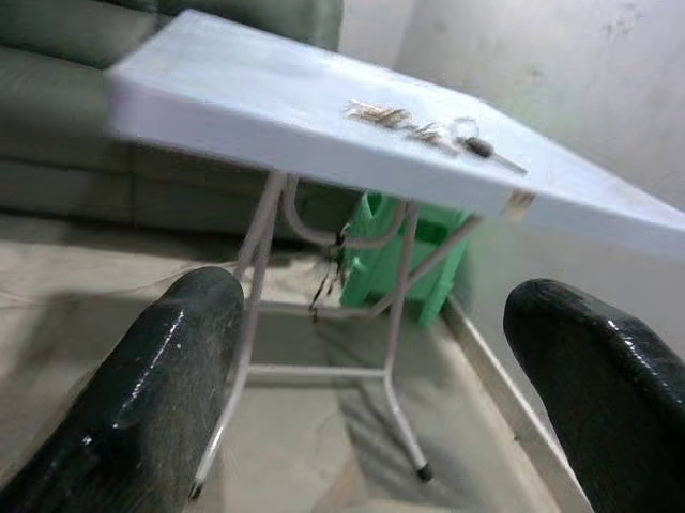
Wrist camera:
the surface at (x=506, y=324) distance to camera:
10 cm
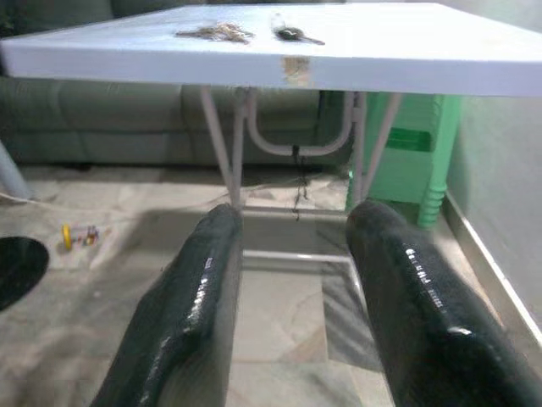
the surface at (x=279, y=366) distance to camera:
83 cm
